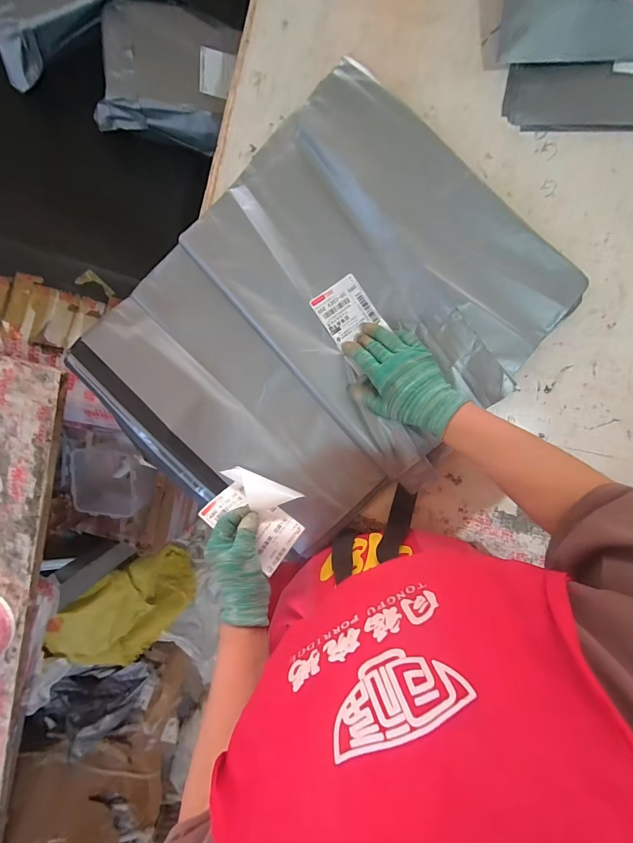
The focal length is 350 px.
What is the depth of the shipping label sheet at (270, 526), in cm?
49.1
